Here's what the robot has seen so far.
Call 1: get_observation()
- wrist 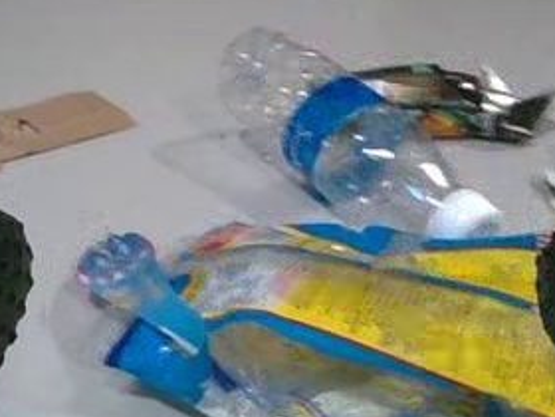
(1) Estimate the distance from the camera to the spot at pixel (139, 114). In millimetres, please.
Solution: 428 mm.
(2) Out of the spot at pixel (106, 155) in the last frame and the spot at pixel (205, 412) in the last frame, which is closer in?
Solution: The spot at pixel (205, 412) in the last frame.
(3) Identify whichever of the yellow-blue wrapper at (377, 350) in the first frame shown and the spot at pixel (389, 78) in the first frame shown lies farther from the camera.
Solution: The spot at pixel (389, 78) in the first frame shown.
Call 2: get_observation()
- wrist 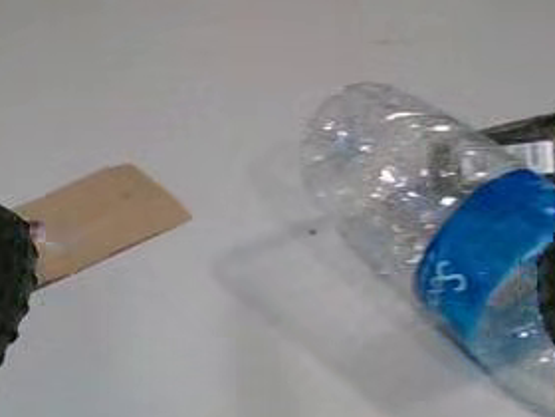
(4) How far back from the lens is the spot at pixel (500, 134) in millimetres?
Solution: 277 mm.
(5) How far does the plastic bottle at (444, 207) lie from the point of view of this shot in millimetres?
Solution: 221 mm.
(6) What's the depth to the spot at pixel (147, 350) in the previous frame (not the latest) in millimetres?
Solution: 234 mm.
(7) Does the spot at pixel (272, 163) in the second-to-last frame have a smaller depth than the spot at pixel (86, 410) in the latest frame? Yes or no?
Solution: No.
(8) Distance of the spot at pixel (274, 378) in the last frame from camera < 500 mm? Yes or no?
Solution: Yes.
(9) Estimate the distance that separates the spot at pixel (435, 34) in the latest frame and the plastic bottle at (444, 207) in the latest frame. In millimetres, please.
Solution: 230 mm.
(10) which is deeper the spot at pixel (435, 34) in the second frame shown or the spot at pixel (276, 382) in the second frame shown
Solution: The spot at pixel (435, 34) in the second frame shown.
